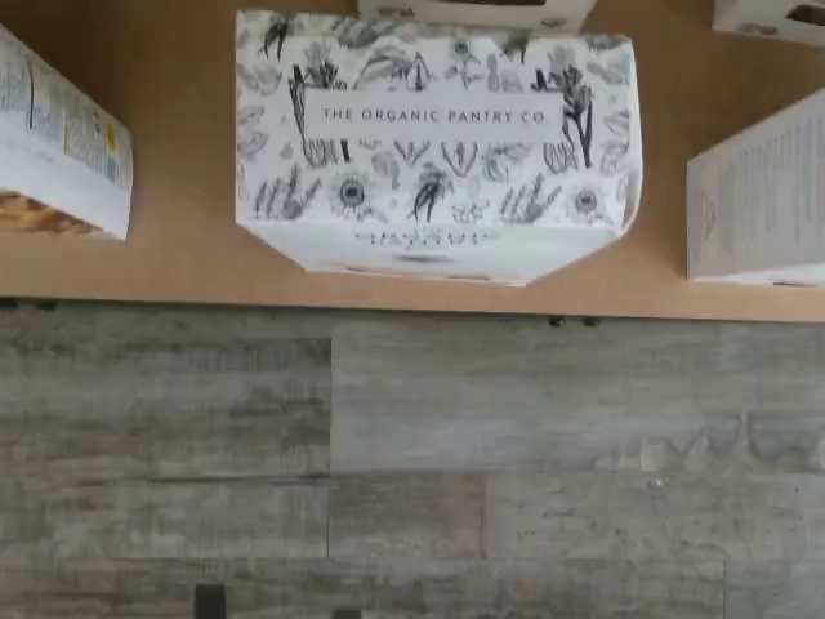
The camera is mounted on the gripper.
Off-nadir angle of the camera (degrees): 3
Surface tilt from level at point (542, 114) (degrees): 5
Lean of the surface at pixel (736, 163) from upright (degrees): 0
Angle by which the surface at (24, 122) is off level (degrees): 90
